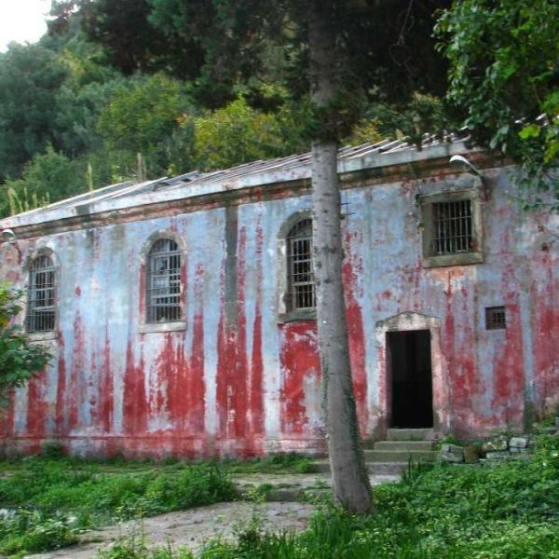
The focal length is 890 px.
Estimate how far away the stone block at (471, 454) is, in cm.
1289.1
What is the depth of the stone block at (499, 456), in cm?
1271.5
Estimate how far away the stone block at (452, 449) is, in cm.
1297.7
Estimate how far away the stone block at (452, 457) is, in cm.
1291.4
